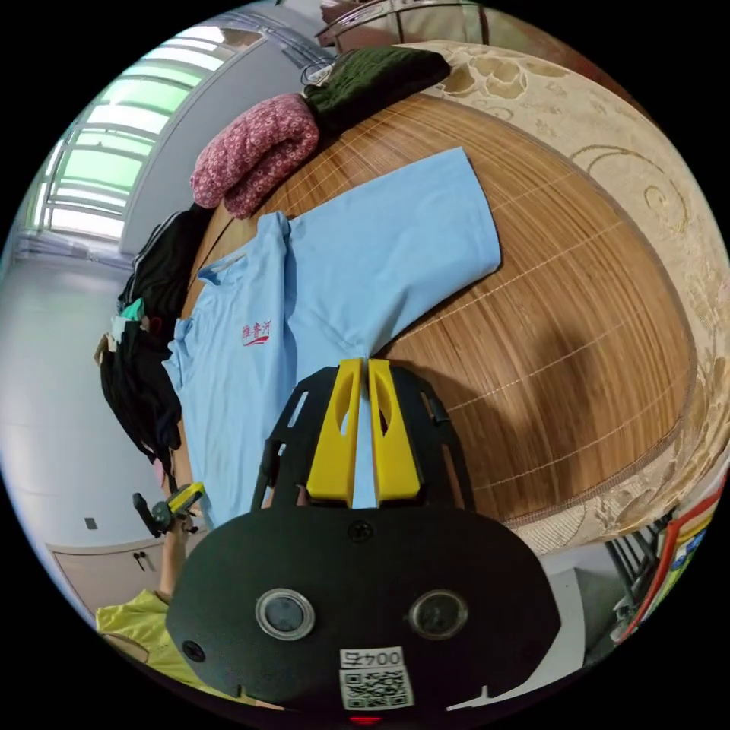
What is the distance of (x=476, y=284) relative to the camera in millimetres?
143

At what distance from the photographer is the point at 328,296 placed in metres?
0.211

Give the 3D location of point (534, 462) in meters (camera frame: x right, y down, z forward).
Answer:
(0.118, 0.066, 0.112)

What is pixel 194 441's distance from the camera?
418 mm

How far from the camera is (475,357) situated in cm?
14.2

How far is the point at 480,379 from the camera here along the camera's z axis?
5.45 inches

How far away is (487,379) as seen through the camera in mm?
136

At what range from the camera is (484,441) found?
0.133 metres

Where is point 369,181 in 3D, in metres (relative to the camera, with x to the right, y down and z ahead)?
(0.004, -0.226, 0.197)

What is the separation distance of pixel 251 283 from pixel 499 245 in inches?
12.80

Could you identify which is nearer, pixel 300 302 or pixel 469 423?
pixel 469 423

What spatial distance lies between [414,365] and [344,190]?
252 mm

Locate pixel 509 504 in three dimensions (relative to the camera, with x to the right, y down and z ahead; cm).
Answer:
(10.6, 10.0, 11.6)

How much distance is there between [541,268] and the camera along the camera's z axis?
0.115 m

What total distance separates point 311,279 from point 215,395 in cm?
29.6

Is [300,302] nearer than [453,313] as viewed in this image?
No

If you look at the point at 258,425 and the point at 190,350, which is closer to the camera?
the point at 258,425

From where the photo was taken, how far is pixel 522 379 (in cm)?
12.3

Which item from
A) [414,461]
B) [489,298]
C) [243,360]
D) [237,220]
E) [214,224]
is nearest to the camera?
[414,461]

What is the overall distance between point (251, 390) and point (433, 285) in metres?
0.260

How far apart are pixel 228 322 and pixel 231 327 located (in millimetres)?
20

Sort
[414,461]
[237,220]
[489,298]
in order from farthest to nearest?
[237,220], [489,298], [414,461]

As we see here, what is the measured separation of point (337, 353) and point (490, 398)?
0.442 feet
